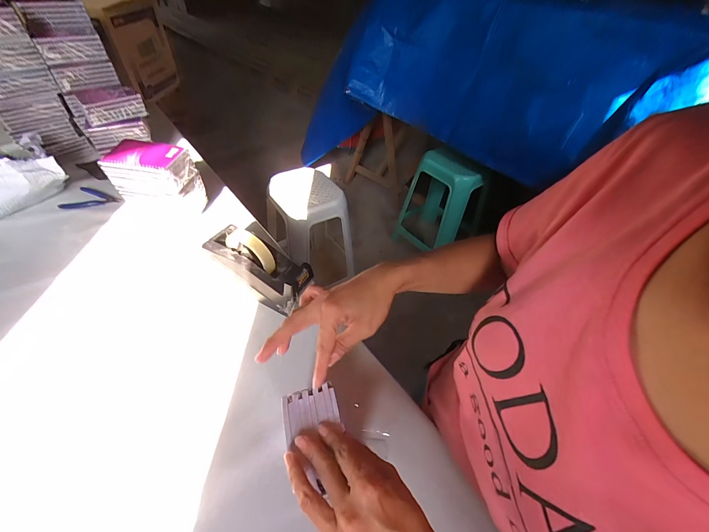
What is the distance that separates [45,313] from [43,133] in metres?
0.564

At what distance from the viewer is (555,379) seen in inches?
8.41

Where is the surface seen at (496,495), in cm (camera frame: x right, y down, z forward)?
(12.5, 20.3, 26.3)

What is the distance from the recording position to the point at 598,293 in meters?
0.195

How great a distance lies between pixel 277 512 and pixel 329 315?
269mm

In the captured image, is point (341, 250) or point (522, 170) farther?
point (341, 250)

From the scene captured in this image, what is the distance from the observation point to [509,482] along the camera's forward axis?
0.237 m

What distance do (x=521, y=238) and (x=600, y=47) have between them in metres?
1.163

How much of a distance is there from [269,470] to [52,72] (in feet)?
3.313

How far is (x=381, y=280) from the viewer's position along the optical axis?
12.39 inches

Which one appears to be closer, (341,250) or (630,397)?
(630,397)

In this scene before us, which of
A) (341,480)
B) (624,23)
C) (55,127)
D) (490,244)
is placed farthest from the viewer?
(624,23)

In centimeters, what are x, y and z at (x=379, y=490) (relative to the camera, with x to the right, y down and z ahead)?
(1.9, 17.3, 23.0)

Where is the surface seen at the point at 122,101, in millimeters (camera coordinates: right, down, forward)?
(-580, -411, 743)

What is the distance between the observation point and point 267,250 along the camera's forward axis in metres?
0.501

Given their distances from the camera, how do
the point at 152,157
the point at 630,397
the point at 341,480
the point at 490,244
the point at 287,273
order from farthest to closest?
the point at 152,157, the point at 287,273, the point at 490,244, the point at 341,480, the point at 630,397

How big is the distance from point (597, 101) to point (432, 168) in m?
0.645

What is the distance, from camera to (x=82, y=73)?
742mm

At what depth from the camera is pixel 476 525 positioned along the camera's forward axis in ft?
1.128

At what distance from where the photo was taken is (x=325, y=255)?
173.1cm

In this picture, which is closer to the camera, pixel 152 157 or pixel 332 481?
pixel 332 481

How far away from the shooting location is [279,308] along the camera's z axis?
524 millimetres

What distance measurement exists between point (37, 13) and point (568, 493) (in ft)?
4.077
